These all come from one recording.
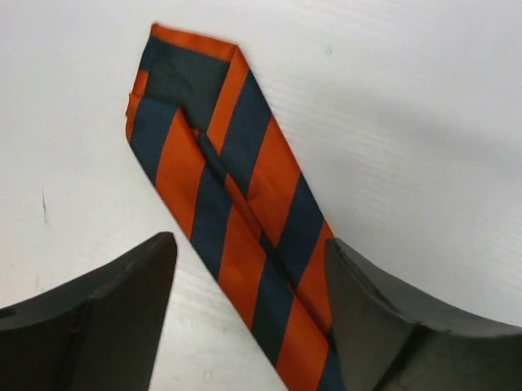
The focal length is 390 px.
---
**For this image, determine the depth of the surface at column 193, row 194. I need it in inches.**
8.1 inches

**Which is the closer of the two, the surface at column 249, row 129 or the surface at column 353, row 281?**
the surface at column 353, row 281

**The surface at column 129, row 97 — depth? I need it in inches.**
8.2 inches

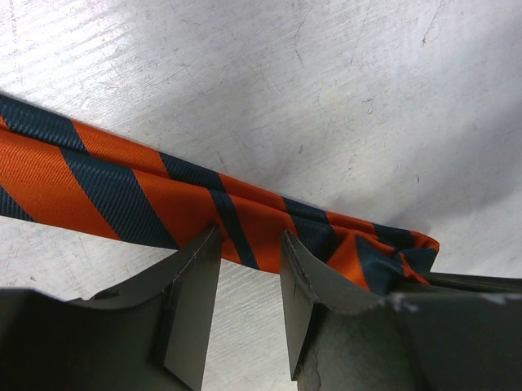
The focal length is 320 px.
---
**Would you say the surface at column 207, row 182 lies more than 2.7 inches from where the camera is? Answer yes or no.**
yes

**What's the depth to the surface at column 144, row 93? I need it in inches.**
4.7 inches

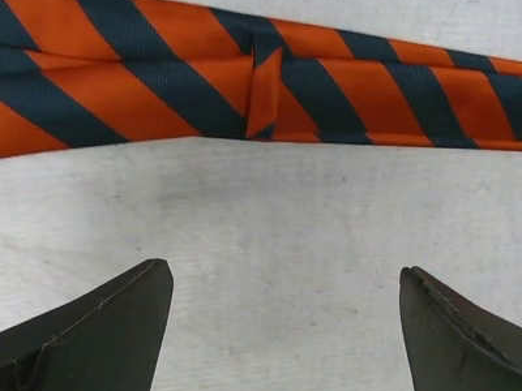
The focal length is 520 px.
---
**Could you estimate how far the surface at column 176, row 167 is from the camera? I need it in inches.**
9.5 inches

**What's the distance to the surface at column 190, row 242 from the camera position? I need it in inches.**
9.9 inches

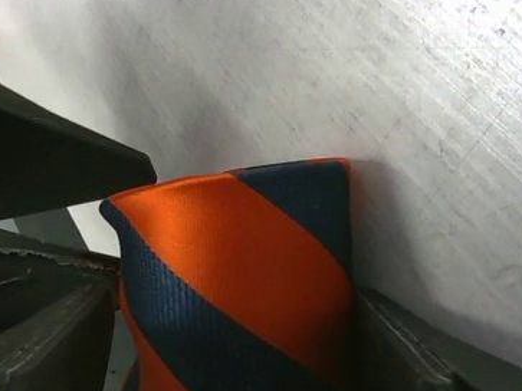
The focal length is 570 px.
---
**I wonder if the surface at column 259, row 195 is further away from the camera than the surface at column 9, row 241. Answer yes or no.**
no

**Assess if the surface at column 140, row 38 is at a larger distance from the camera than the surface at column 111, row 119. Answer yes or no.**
no

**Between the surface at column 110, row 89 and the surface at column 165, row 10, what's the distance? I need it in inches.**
2.7 inches

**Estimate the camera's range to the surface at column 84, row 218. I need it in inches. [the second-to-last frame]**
9.4 inches

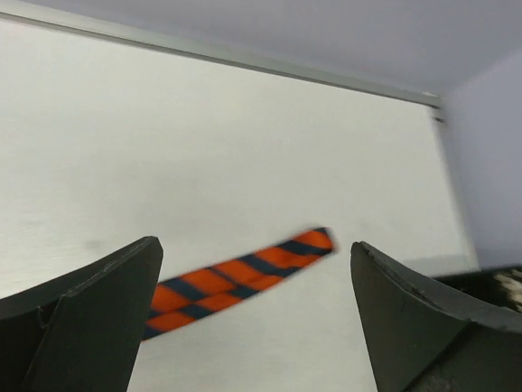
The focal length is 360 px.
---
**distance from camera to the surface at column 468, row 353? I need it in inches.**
2.4 inches

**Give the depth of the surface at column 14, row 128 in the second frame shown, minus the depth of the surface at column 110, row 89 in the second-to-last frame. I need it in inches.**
-5.4 inches

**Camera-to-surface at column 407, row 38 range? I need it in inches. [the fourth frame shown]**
4.7 inches

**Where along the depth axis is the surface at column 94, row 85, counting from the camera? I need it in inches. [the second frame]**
4.5 inches

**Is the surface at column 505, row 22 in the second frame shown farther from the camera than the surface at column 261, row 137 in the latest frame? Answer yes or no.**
no

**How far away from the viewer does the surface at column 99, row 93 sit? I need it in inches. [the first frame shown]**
8.3 inches

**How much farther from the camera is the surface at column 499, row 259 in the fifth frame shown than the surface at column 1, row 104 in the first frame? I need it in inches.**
16.8 inches

